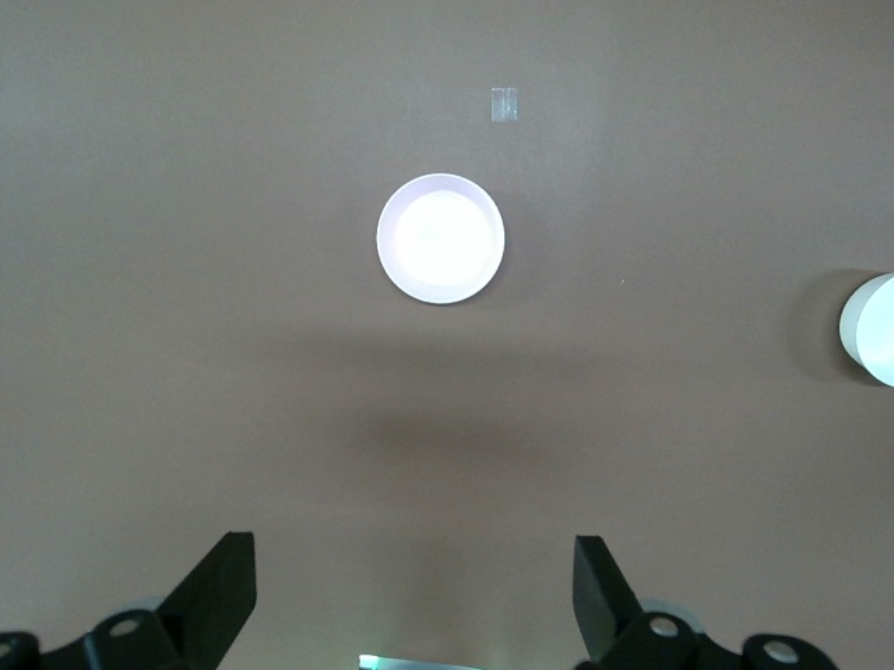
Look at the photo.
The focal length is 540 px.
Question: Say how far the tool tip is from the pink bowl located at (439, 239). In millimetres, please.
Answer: 410 millimetres in a straight line.

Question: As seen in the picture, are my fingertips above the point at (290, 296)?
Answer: No.

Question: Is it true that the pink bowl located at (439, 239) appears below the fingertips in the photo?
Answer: No.

